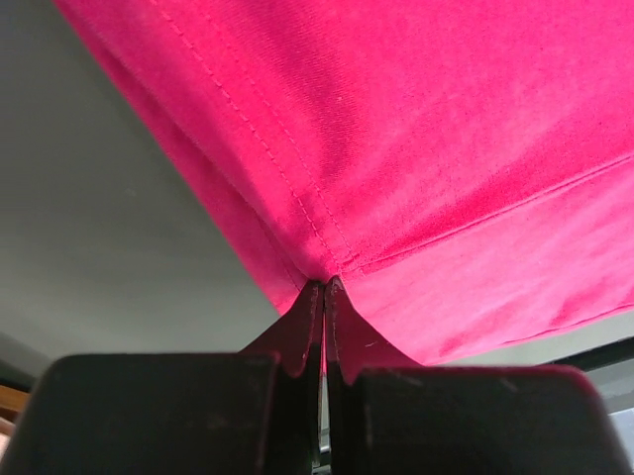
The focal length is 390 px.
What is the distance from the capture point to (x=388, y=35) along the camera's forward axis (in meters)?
0.091

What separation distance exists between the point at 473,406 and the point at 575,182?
13.4 cm

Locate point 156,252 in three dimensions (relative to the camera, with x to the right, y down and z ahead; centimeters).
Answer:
(-5.7, 0.5, 13.3)

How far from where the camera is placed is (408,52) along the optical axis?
0.095m

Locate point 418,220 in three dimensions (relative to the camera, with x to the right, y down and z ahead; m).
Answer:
(0.034, -0.006, 0.137)

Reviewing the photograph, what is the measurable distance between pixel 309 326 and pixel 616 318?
224 mm

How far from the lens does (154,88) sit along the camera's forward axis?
0.091 metres

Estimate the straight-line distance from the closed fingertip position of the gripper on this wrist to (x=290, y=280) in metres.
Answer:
0.014

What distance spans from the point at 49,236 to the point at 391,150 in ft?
0.360

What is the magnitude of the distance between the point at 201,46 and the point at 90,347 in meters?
0.143

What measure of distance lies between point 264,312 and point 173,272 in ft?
0.145

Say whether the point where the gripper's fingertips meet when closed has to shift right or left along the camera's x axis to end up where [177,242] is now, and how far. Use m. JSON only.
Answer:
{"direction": "left", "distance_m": 0.050}

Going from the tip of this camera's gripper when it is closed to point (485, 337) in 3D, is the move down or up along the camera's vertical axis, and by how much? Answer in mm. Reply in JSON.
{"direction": "down", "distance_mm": 35}

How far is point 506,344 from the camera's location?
0.715 feet

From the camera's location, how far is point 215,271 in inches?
5.67

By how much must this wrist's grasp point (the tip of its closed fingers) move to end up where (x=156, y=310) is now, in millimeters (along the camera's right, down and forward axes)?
(-68, 10, 6)

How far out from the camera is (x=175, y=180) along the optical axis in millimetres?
113

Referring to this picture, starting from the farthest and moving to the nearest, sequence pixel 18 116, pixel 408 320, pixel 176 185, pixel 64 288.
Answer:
pixel 408 320
pixel 64 288
pixel 176 185
pixel 18 116

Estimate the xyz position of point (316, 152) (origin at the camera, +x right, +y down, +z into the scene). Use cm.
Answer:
(-0.2, -2.5, 11.2)

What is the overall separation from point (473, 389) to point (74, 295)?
0.497ft

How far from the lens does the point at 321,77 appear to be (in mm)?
96

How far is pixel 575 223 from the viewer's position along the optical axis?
0.498ft

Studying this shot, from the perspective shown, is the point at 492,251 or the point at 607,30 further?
the point at 492,251

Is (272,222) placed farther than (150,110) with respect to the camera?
Yes

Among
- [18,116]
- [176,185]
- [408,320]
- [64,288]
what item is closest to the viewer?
[18,116]

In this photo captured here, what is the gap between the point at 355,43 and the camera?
91 millimetres

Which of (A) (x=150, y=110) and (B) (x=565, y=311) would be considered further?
(B) (x=565, y=311)
